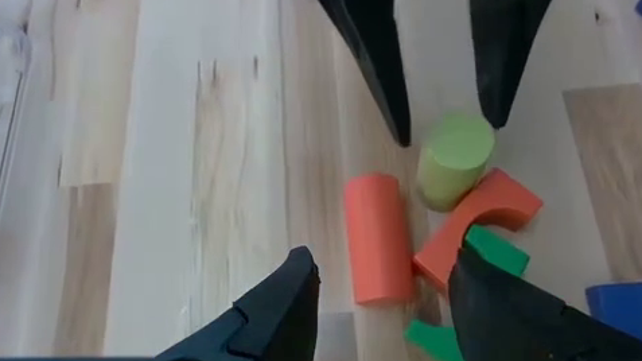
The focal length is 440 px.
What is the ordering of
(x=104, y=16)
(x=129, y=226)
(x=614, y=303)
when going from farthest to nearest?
(x=104, y=16), (x=129, y=226), (x=614, y=303)

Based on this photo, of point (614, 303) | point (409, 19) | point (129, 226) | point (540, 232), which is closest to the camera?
point (614, 303)

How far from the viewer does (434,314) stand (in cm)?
21.3

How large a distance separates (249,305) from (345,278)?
156mm

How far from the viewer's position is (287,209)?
24.3 cm

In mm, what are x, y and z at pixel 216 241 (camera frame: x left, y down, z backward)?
(57, 34, -241)

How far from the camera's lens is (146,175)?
0.858 feet

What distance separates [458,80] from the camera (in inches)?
10.21

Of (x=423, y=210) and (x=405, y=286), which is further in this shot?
(x=423, y=210)

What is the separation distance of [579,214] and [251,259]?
0.578ft

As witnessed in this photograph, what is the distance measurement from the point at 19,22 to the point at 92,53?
0.217ft

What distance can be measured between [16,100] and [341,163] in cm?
21.8

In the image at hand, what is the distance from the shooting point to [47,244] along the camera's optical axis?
0.253 m

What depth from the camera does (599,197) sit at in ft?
0.734

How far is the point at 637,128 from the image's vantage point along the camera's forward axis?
23.5 cm

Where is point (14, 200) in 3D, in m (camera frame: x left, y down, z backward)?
(0.182, 0.012, -0.266)

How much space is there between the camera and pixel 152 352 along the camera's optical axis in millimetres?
224

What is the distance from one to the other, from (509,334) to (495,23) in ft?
0.466

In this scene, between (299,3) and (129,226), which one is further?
(299,3)

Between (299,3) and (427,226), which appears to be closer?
(427,226)

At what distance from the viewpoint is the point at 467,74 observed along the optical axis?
260mm

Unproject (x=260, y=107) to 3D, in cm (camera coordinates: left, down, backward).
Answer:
(3.6, -4.4, -26.9)

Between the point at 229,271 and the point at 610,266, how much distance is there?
0.197 m
